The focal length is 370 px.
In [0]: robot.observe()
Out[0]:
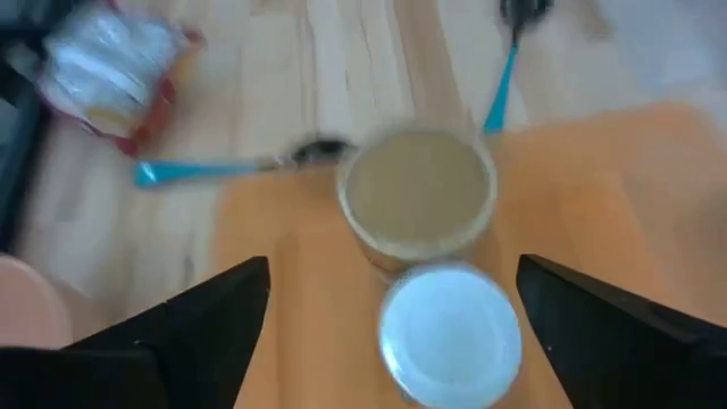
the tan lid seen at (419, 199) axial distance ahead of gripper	32 millimeters.
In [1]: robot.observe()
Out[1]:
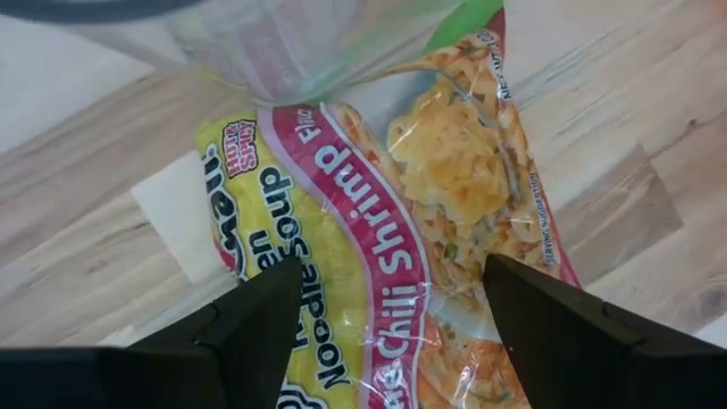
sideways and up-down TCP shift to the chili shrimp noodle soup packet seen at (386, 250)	4 millimeters left and 8 millimeters up.
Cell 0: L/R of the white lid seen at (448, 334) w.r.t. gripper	Right.
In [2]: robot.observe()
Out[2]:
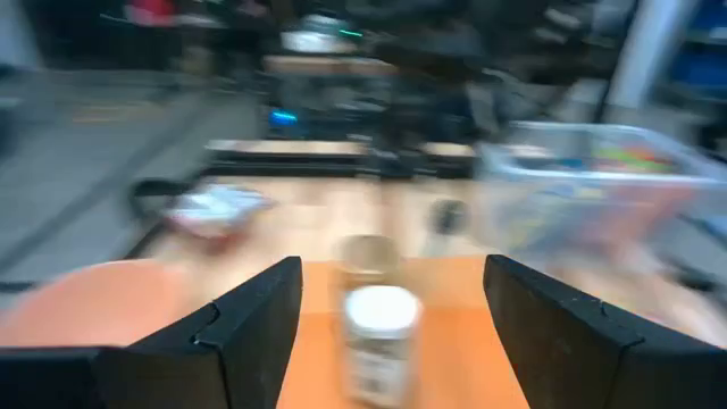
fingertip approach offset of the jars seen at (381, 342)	127 millimeters.
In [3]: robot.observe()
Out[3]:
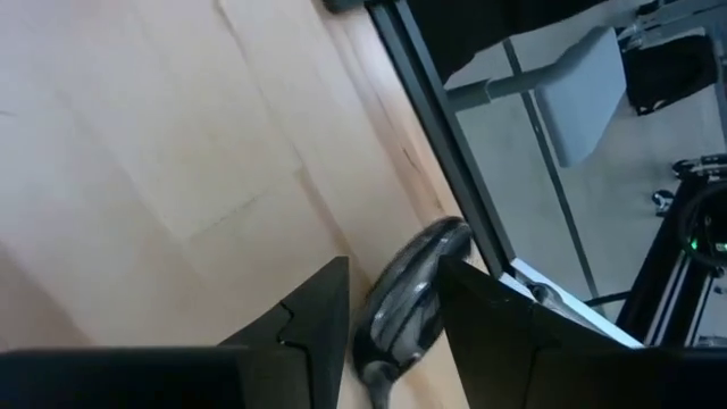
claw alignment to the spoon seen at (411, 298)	5 millimeters right and 12 millimeters down.
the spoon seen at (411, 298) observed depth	118 millimeters.
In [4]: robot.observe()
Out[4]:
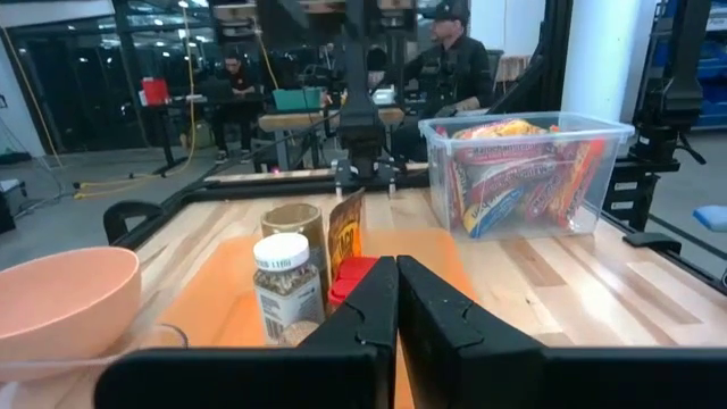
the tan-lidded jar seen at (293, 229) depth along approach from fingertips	207 millimeters.
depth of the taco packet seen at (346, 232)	360 millimeters.
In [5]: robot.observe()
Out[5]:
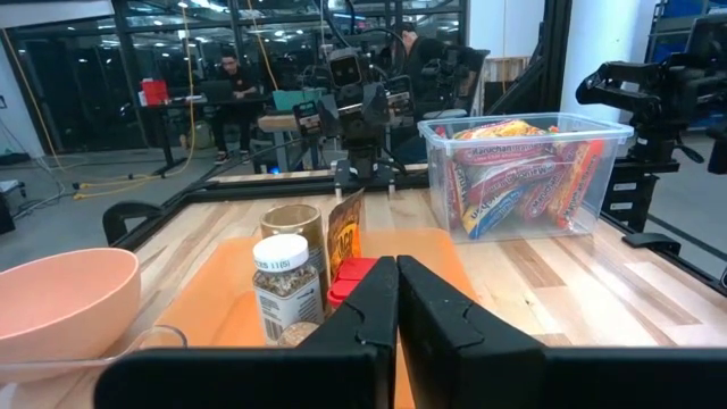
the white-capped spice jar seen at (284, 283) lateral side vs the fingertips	Left.
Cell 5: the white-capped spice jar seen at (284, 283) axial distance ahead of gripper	159 millimeters.
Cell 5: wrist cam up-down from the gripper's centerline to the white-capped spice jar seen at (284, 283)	102 millimeters down.
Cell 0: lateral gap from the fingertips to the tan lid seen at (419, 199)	10 millimeters right.
